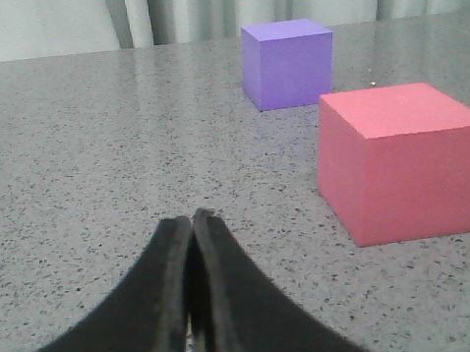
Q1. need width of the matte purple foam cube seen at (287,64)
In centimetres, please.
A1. 8 centimetres

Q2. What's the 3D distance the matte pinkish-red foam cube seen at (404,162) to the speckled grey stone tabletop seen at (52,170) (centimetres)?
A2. 23 centimetres

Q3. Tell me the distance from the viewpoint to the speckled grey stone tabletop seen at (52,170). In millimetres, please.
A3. 336 millimetres

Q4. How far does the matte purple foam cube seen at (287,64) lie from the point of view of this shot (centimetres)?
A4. 39 centimetres

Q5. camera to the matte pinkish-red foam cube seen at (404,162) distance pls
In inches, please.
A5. 9 inches

